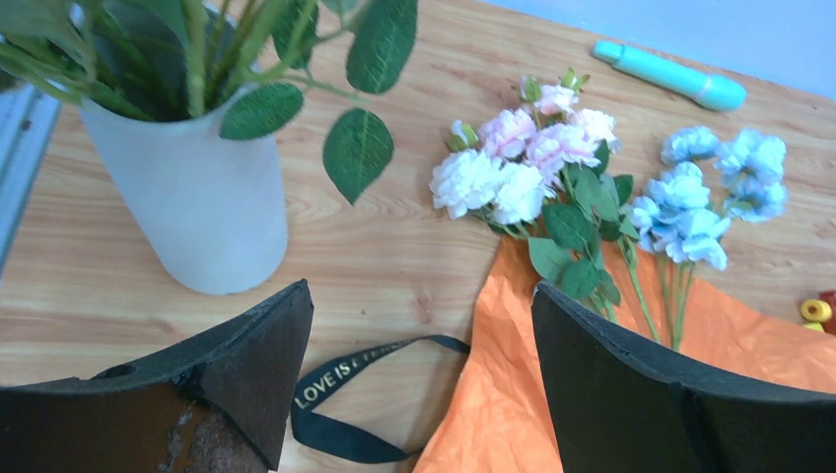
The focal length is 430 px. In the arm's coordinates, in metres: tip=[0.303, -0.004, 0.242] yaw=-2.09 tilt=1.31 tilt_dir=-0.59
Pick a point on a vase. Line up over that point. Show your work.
Vase: pixel (198, 182)
Going straight down, the gripper lands at: (347, 367)
Error right in the image ~ -0.093 m
Error up in the image ~ 0.058 m
Image right, in the arm's axes = (cos(yaw), sin(yaw)) = (cos(-2.09), sin(-2.09)) = (-0.496, -0.868)
Image up, in the arm's axes = (-sin(yaw), cos(yaw)) = (0.868, -0.496)
Move = error right * image right + error up * image up = -0.093 * (-0.496, -0.868) + 0.058 * (0.868, -0.496) = (0.096, 0.052) m
Target = tip + move = (0.303, -0.004) + (0.096, 0.052) = (0.399, 0.048) m
Distance to move = sqrt(0.096**2 + 0.052**2) = 0.109 m
Already lined up (within 0.02 m)? 0.109 >= 0.02, so no
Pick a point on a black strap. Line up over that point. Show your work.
Black strap: pixel (323, 434)
Going straight down, the gripper lands at: (347, 367)
Error right in the image ~ -0.013 m
Error up in the image ~ -0.050 m
Image right, in the arm's axes = (cos(yaw), sin(yaw)) = (cos(-2.09), sin(-2.09)) = (-0.496, -0.868)
Image up, in the arm's axes = (-sin(yaw), cos(yaw)) = (0.868, -0.496)
Move = error right * image right + error up * image up = -0.013 * (-0.496, -0.868) + (-0.050) * (0.868, -0.496) = (-0.037, 0.036) m
Target = tip + move = (0.303, -0.004) + (-0.037, 0.036) = (0.266, 0.032) m
Distance to move = sqrt((-0.037)**2 + 0.036**2) = 0.052 m
Already lined up (within 0.02 m)? 0.052 >= 0.02, so no
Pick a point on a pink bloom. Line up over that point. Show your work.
Pink bloom: pixel (506, 133)
Going straight down, the gripper lands at: (347, 367)
Error right in the image ~ 0.134 m
Error up in the image ~ 0.227 m
Image right, in the arm's axes = (cos(yaw), sin(yaw)) = (cos(-2.09), sin(-2.09)) = (-0.496, -0.868)
Image up, in the arm's axes = (-sin(yaw), cos(yaw)) = (0.868, -0.496)
Move = error right * image right + error up * image up = 0.134 * (-0.496, -0.868) + 0.227 * (0.868, -0.496) = (0.131, -0.229) m
Target = tip + move = (0.303, -0.004) + (0.131, -0.229) = (0.434, -0.233) m
Distance to move = sqrt(0.131**2 + (-0.229)**2) = 0.264 m
Already lined up (within 0.02 m)? 0.264 >= 0.02, so no
